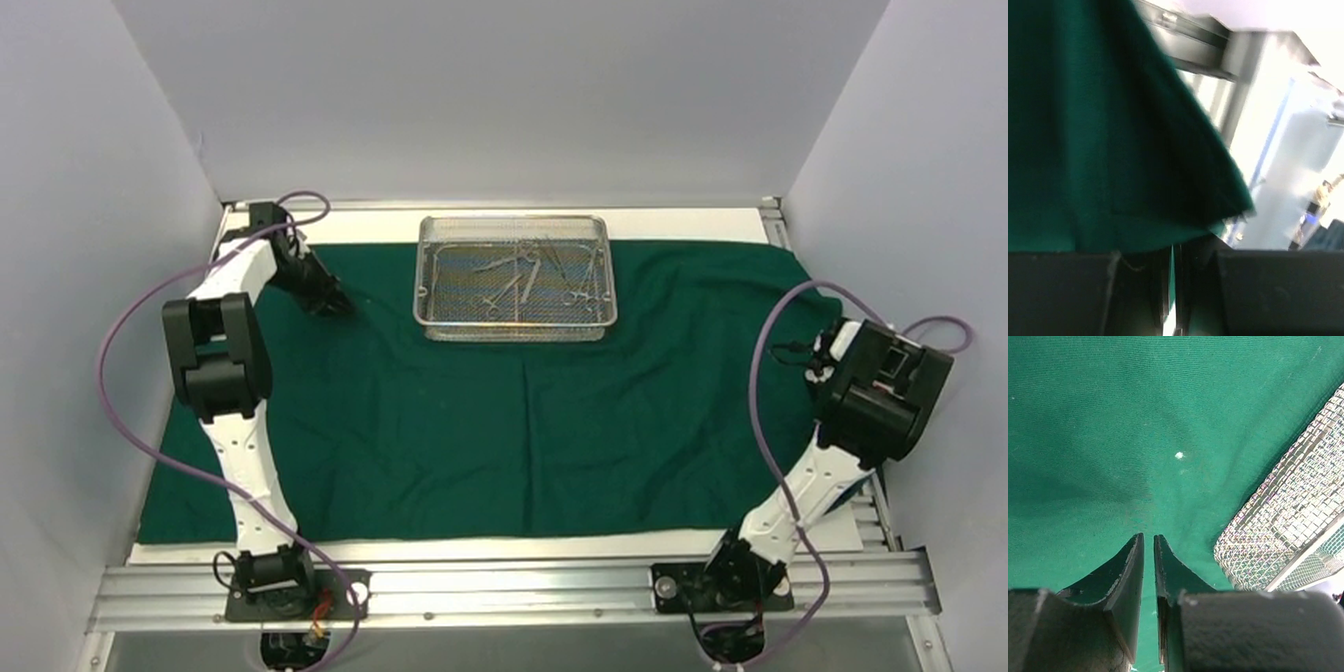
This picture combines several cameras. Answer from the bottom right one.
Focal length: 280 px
### Point (1195, 581): less than 0.04m from camera?
no

### Straight-line distance, point (1036, 431) to point (1267, 535)? Give it in meters. Just the number.
0.193

### The tray near (1307, 518) — depth? Give it in meters. Just the number.
0.214

### Which is the far one, point (1016, 382) or point (1011, 585)?
point (1011, 585)

### Find the real distance, not the image one, between point (1016, 382) and the tray near (1307, 518). Give it in meters. Just the number.
0.205

### How far does the camera sit from point (1176, 569)? Give it in meters. Just the number.
0.093

